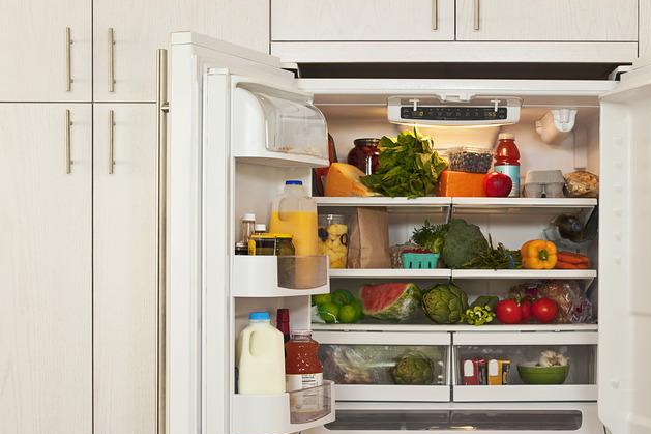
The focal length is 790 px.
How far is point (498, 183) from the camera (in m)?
2.28
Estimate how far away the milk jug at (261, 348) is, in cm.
179.0
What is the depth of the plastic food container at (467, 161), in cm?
232.0
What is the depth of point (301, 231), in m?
1.91
